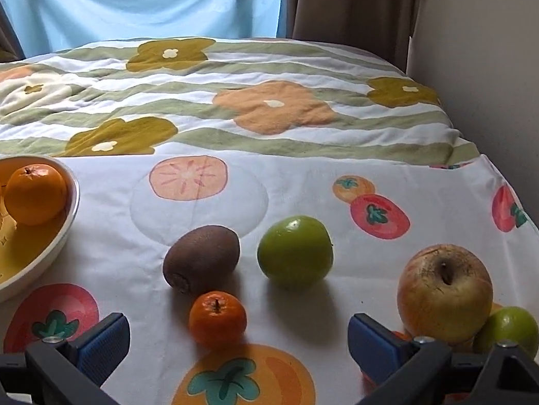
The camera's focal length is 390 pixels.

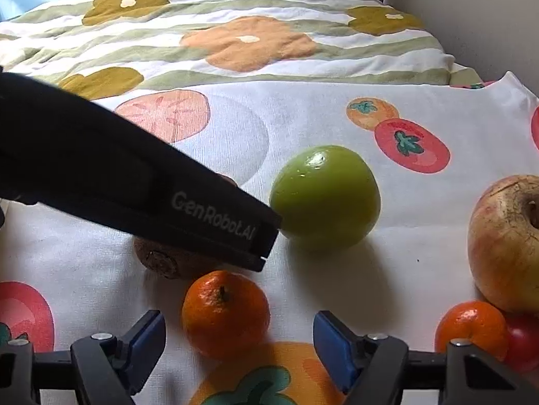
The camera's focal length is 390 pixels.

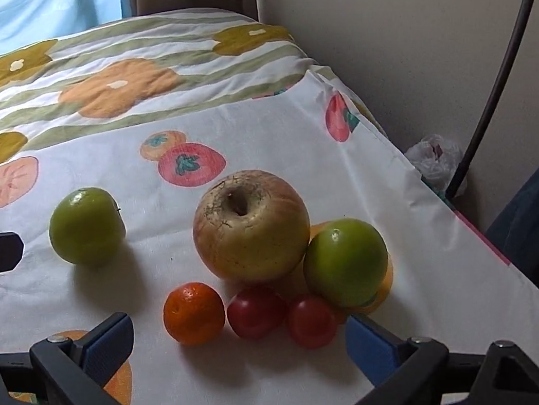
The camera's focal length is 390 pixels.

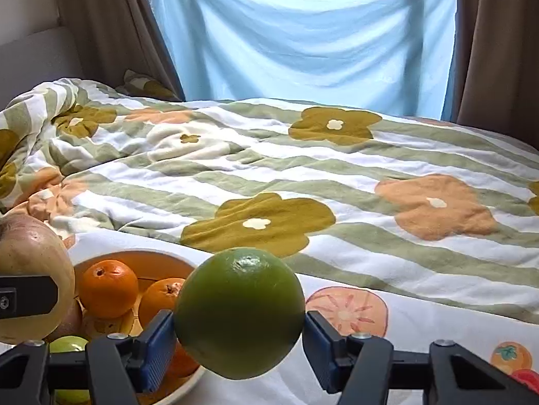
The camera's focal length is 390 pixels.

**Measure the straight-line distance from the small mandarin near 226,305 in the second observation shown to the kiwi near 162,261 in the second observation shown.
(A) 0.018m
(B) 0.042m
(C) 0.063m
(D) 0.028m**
B

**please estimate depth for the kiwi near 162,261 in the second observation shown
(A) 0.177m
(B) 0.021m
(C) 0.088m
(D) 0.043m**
A

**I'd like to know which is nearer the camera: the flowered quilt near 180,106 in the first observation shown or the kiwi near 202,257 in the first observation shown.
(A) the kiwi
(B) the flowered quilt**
A

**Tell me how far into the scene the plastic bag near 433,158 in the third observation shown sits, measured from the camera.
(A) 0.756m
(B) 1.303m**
A

